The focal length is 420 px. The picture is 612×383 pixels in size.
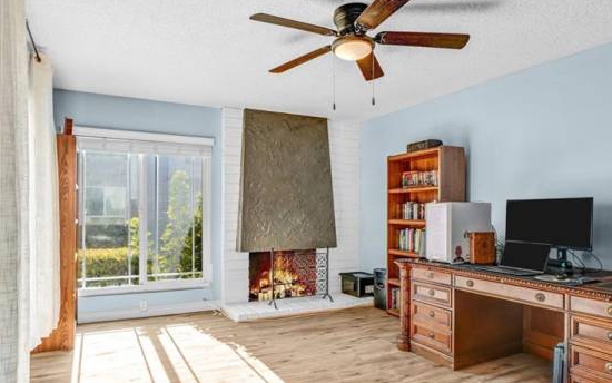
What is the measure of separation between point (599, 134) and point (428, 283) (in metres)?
1.69

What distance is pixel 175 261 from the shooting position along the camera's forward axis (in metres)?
4.90

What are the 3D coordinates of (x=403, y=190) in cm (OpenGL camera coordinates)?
(108, 0, -470)

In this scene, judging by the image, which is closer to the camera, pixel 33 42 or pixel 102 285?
pixel 33 42

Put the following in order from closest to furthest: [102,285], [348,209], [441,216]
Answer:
[441,216] → [102,285] → [348,209]

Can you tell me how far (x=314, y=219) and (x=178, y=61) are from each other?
2731 millimetres

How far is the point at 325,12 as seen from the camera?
268 centimetres

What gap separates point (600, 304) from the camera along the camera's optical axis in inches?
92.5

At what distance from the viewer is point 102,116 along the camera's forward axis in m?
4.55

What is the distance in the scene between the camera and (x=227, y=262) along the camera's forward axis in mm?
5008

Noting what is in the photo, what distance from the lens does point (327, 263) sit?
18.3 feet

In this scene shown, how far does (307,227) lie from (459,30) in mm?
3110

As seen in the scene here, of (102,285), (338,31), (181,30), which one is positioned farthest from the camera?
(102,285)

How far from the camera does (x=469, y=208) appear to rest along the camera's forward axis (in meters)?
3.61

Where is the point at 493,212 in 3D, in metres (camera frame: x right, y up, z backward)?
(1.78, -0.20, -4.03)

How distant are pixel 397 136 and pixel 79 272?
13.2 ft

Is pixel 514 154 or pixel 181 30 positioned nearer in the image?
pixel 181 30

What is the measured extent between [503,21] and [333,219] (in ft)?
10.8

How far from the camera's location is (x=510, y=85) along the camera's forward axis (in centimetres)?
391

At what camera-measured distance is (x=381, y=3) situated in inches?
79.2

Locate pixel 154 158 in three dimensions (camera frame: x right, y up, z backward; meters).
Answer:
(-1.77, 0.37, -4.79)

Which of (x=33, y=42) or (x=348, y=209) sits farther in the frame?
(x=348, y=209)

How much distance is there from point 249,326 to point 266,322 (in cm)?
25
